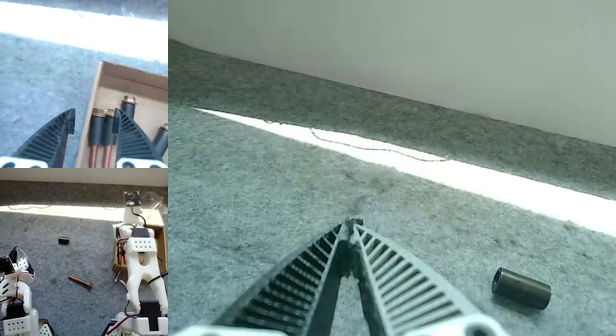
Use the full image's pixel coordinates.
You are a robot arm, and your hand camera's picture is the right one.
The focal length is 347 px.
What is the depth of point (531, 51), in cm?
40.1
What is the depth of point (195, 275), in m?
0.231
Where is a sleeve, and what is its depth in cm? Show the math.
Position in the image: (521, 287)
Opposite edges: (516, 302), (526, 276)
Apparent size = √((526 − 516)² + (302 − 276)²) = 28 px
Real size ≈ 1.9 cm
Distance = focal length × real size / apparent size = 347 × 1.9 / 28 = 23.5 cm
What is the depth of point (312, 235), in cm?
26.7
